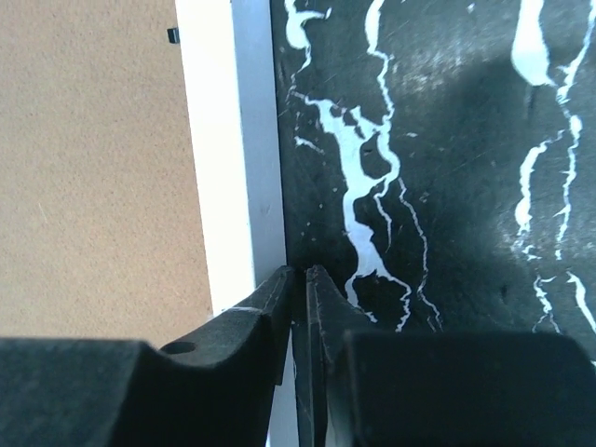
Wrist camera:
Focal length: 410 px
Query: Guess how far the spot at 249,370 is from the lens. Answer in cm. Answer in a sentence.
Result: It's roughly 7.1 centimetres from the lens.
Query: How far does the camera sit from the spot at 241,47? Answer in cm. Answer in a sentence.
Result: It's roughly 12.6 centimetres from the lens.
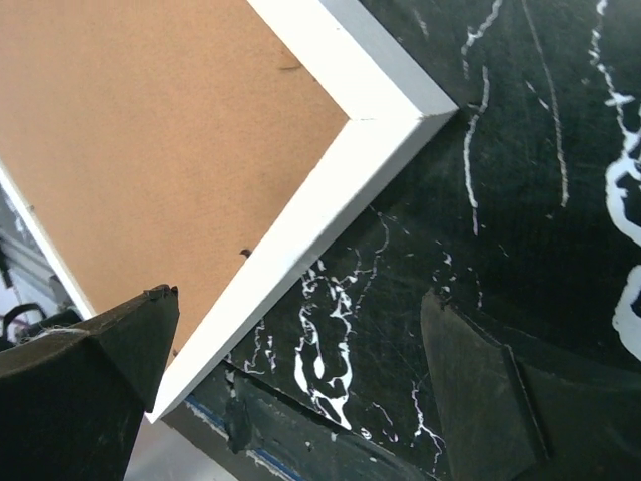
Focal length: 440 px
Query: Guess how far the spot at 96,358 is from the lens. Answer in cm. Answer in a sentence.
Result: It's roughly 9.4 centimetres from the lens.
Query: How far does the camera sit from the spot at 455,143? Answer in cm. Answer in a sentence.
Result: It's roughly 14.5 centimetres from the lens.
